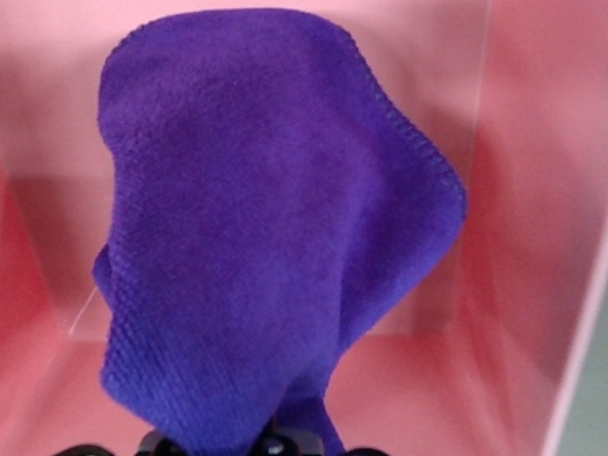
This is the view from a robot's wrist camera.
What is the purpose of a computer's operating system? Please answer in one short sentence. It manages the computer's hardware and allows programs to run.
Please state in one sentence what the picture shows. The picture shows a purple-blue cloth with stitched edges in front of the interior of a pink container, with dark gripper parts at the bottom edge.
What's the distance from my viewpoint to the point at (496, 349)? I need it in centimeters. 23.9
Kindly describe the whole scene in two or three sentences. A soft, purple-blue cloth with stitched edges occupies the centre of the view, apparently held by a dark gripper at the bottom. Behind it are the smooth pink walls and base of a container. A small greyish area is visible outside the container at the lower right.
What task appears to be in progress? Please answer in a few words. Moving a cloth into or out of a container.
